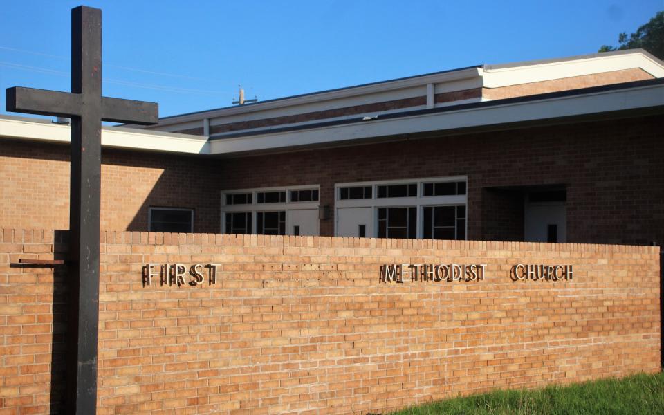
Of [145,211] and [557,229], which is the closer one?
[557,229]

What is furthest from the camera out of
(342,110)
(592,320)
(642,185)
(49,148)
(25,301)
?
(342,110)

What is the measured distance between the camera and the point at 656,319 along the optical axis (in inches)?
525

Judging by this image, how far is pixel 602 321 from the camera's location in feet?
40.7

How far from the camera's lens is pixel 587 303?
12219 millimetres

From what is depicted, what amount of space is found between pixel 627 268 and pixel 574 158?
138 inches

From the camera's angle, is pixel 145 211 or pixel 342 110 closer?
pixel 145 211

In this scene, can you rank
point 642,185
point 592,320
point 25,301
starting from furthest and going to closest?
point 642,185 > point 592,320 > point 25,301

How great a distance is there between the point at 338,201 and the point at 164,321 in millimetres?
12477

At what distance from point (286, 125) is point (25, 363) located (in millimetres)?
26898

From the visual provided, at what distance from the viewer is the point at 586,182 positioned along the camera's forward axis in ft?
51.5

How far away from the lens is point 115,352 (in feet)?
24.0

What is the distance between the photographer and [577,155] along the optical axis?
623 inches

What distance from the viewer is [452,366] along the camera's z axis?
33.6 ft

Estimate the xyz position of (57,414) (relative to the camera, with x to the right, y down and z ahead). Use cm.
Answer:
(-230, 174, 695)

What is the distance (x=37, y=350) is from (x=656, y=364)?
33.1ft

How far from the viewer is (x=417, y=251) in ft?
32.6

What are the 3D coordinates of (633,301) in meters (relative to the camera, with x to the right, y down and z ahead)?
(4.75, 1.47, 13.01)

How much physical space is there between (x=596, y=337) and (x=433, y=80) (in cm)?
1749

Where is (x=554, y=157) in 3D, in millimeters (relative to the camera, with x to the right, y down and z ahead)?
(4333, -977, 16125)

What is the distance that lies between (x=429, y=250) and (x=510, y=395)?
2.05m

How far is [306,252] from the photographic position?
8.84 meters

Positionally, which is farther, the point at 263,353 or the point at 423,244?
the point at 423,244
